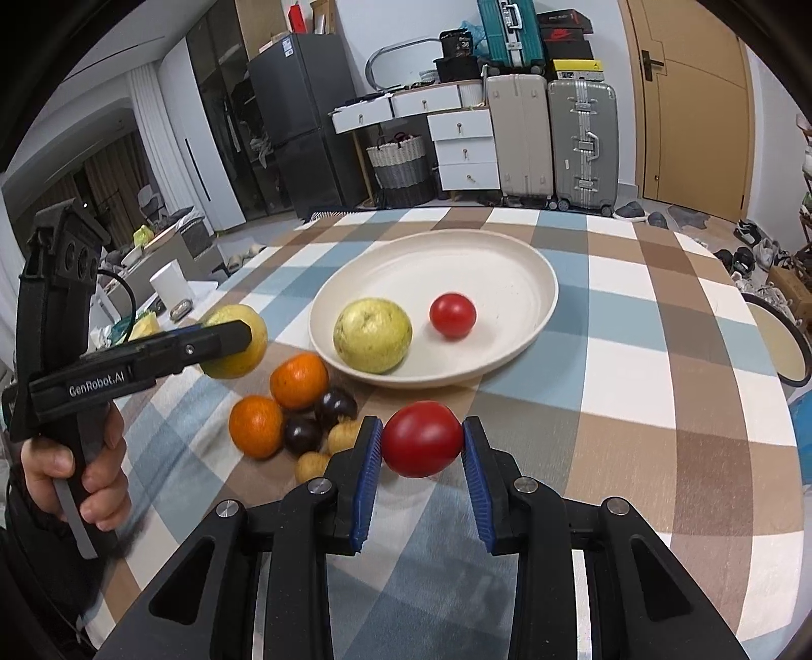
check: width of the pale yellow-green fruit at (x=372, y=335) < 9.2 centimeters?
Yes
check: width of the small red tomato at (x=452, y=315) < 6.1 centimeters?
Yes
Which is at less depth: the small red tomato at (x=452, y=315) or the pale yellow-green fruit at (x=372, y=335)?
The pale yellow-green fruit
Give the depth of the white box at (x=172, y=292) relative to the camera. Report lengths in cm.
~58.8 centimeters
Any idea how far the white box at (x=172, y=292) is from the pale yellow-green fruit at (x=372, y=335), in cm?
~73.4 centimeters
